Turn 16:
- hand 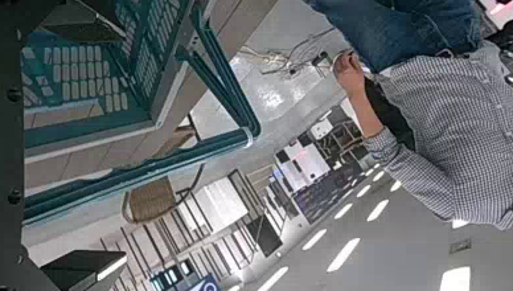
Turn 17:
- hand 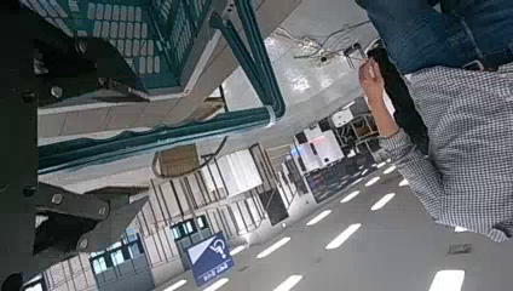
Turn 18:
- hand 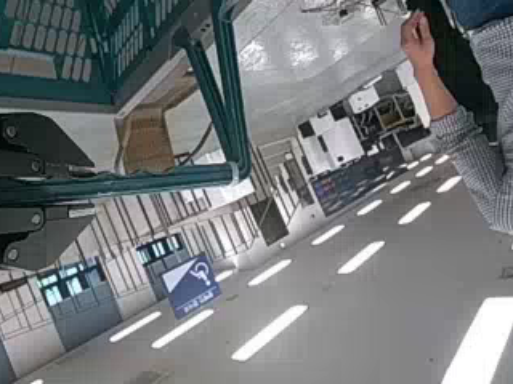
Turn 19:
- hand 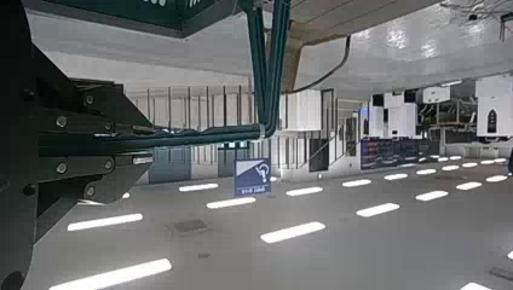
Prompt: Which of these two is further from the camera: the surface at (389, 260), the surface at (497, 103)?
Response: The surface at (497, 103).

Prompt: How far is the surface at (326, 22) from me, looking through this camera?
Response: 67.2 cm.

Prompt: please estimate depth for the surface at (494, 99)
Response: 440.4 cm.

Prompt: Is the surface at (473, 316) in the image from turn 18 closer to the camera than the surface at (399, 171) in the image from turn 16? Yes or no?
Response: No.

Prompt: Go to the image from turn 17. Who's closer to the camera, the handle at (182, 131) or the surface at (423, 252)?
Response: The handle at (182, 131).

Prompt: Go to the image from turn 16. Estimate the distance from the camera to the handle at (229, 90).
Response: 24.5 cm.

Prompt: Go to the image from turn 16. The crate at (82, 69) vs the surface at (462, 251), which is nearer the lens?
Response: The crate at (82, 69).

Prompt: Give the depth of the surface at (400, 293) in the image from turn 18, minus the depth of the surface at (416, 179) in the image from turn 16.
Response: 302.7 cm.

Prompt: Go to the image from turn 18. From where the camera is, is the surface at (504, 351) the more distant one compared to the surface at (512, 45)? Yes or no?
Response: Yes.

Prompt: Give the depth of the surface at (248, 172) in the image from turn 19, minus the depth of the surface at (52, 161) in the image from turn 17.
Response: 386.4 cm.

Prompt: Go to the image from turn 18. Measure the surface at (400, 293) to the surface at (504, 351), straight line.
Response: 146.8 cm.

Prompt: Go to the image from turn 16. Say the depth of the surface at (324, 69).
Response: 315.2 cm.

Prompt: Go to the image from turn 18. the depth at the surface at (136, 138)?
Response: 175.1 cm.

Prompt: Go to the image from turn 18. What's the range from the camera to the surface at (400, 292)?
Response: 394.8 cm.

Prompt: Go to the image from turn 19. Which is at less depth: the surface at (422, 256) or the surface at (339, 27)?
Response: The surface at (339, 27).

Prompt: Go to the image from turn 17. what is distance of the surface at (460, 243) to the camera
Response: 331.1 cm.

